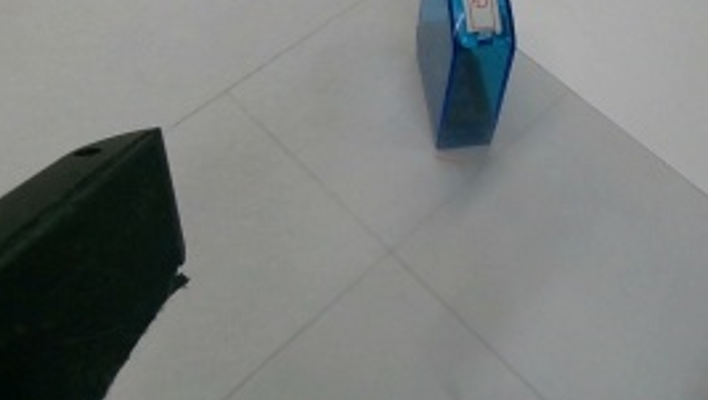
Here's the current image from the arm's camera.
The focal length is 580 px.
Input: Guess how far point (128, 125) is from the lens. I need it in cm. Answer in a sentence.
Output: Point (128, 125) sits about 22.3 cm away.
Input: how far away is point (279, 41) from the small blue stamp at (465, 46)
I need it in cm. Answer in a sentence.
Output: The distance is about 9.6 cm.
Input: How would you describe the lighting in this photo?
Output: Dim and soft
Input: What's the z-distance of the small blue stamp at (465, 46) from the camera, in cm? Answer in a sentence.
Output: I'd estimate 16.8 cm.
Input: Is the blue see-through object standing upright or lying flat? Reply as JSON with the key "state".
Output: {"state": "upright"}
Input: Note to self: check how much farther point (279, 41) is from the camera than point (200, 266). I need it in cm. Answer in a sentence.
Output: Point (279, 41) sits 4.4 cm further back.
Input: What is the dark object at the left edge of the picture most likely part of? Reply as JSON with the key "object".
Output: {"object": "gripper"}
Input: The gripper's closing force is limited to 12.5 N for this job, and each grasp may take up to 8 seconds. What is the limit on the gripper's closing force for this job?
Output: The closing force is limited to 12.5 N.
